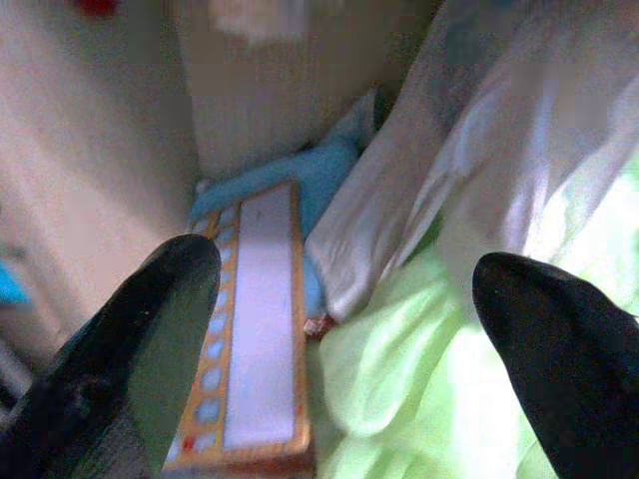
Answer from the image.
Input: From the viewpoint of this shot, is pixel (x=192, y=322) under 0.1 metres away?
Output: Yes.
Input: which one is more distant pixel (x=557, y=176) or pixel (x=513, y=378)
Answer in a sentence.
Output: It's pixel (x=557, y=176).
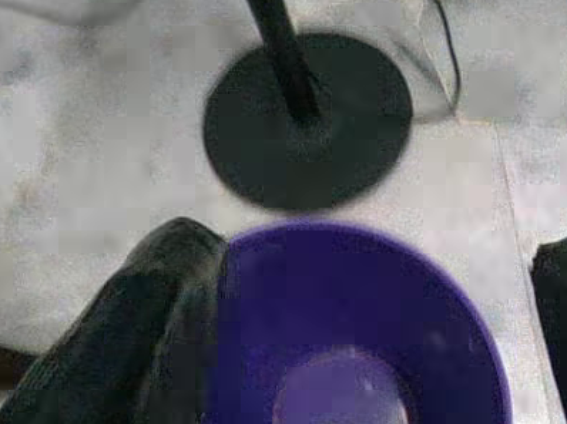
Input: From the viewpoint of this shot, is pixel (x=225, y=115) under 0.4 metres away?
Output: No.
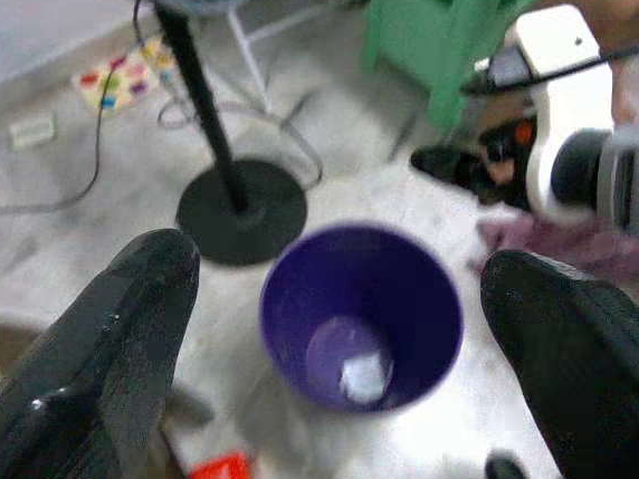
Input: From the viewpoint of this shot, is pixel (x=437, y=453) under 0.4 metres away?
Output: No.
